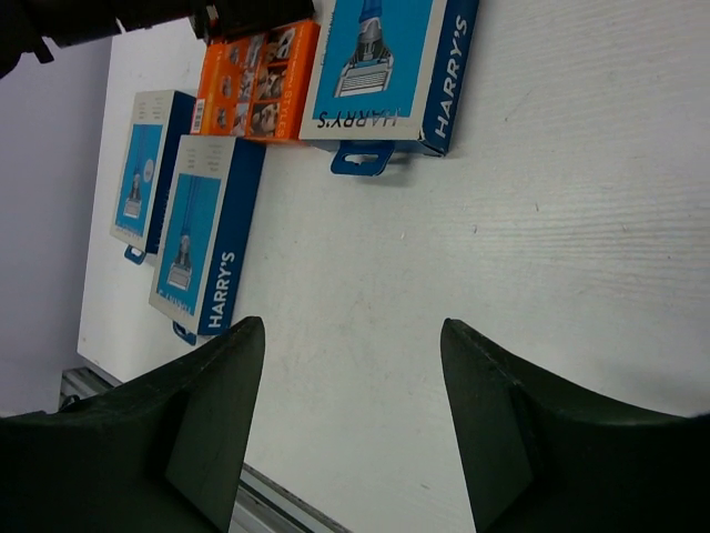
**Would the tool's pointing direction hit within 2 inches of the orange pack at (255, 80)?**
No.

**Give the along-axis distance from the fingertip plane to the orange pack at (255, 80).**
30.1 centimeters.

